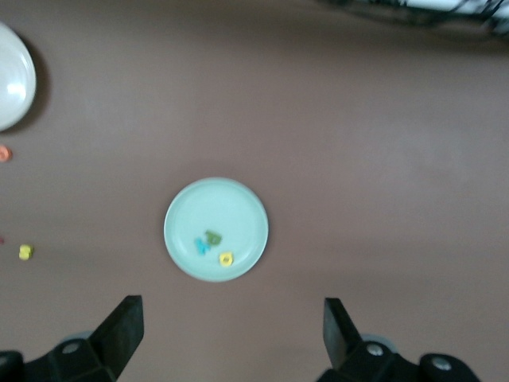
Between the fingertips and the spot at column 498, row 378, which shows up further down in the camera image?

the spot at column 498, row 378

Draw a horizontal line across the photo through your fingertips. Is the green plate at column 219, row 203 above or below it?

above

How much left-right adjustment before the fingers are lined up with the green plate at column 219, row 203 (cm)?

left 5.8 centimetres

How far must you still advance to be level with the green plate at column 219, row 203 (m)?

approximately 0.439 metres

